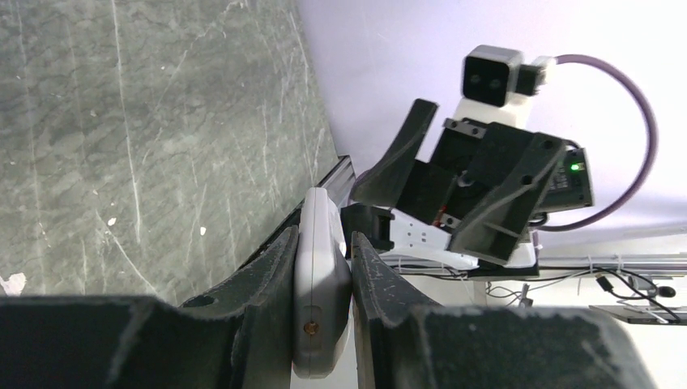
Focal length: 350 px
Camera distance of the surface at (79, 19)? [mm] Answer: The depth is 296 millimetres.
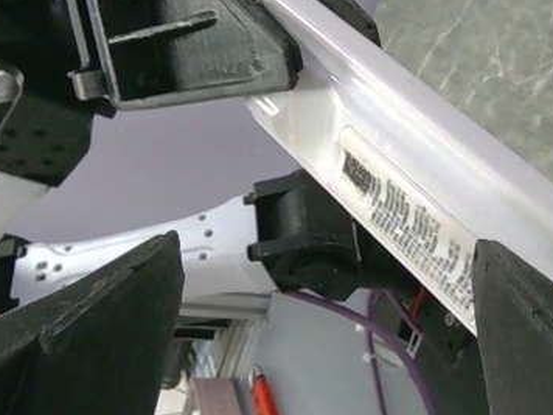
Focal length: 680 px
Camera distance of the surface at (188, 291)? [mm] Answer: The depth is 521 millimetres.
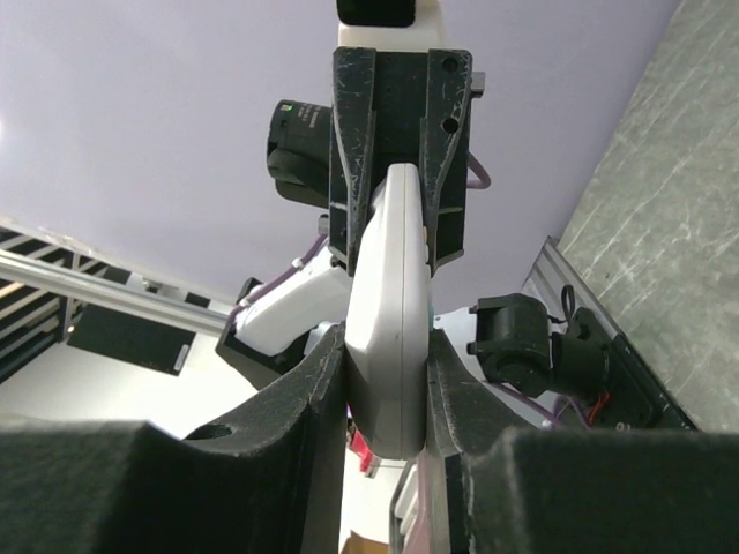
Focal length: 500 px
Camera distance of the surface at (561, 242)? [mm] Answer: The depth is 724 millimetres.
